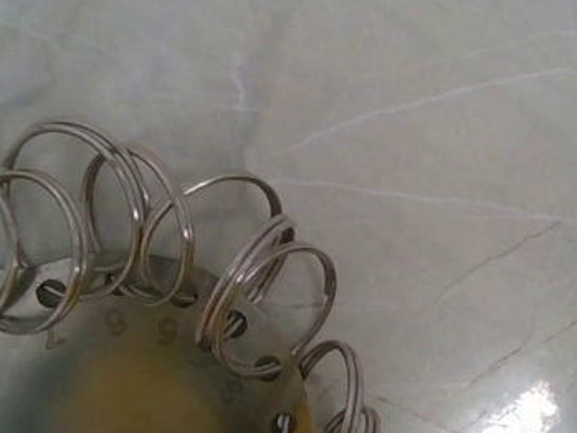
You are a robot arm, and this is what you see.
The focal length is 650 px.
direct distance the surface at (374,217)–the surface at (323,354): 2.4 centimeters.
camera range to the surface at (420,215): 10.8 centimeters.
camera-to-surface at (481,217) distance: 11.0 centimeters.
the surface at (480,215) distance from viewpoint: 11.0 centimeters.
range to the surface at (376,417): 10.6 centimeters.
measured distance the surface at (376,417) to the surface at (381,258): 2.7 centimeters.
